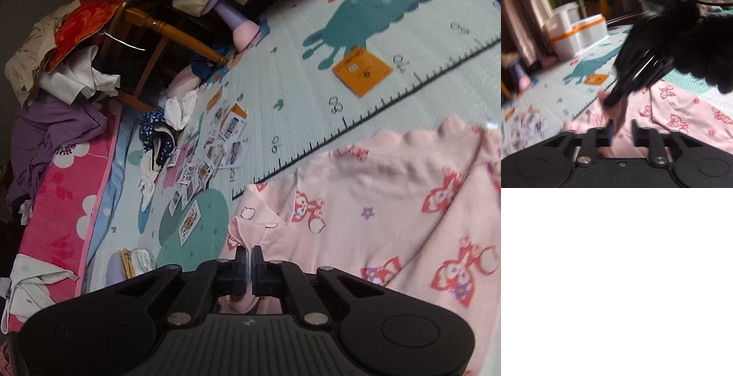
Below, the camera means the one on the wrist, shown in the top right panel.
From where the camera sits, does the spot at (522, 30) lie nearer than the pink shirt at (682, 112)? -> no
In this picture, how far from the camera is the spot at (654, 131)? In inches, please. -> 4
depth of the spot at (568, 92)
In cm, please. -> 43
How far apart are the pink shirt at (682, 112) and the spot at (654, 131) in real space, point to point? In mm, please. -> 178
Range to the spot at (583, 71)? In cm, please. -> 52
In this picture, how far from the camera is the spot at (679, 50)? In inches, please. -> 4
